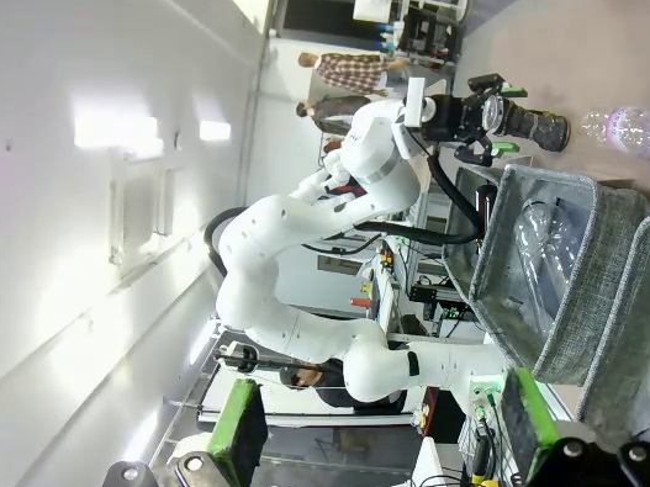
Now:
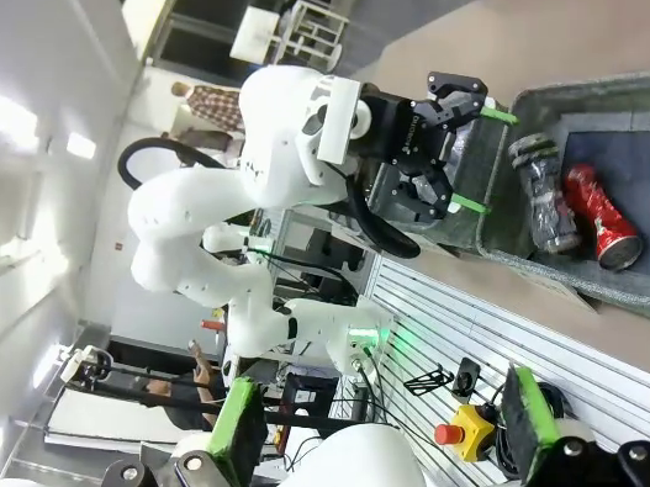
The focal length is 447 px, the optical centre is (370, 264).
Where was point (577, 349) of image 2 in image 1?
out of view
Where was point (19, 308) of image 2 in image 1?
[168, 297]
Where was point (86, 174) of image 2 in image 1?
[225, 157]
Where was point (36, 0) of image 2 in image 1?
[123, 13]
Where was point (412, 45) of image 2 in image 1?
[521, 36]
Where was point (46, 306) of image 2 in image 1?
[195, 290]
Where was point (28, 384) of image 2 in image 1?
[185, 361]
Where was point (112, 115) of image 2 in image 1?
[243, 94]
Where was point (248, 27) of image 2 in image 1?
out of view
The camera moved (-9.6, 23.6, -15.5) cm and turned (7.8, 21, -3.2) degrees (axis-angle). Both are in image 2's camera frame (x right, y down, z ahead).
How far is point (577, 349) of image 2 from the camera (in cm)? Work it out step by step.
Same point in image 1: out of view, so can't triangulate
Depth by eye ≈ 61.6 cm
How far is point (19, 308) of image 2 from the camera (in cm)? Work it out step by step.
Same point in image 1: (168, 297)
Lens distortion: too large to triangulate
Depth by eye ≈ 289.0 cm
